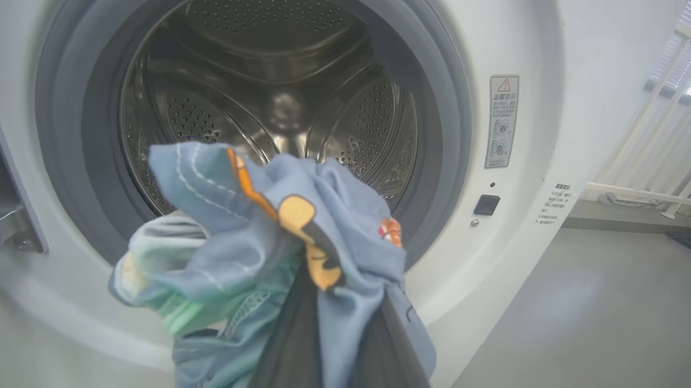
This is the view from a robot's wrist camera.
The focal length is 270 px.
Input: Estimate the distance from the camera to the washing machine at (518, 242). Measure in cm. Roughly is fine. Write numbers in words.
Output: Twenty-seven centimetres
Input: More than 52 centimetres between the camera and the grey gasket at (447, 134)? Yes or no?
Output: No
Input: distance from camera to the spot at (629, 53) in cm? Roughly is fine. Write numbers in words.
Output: Nineteen centimetres
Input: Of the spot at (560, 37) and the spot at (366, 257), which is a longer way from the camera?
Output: The spot at (560, 37)
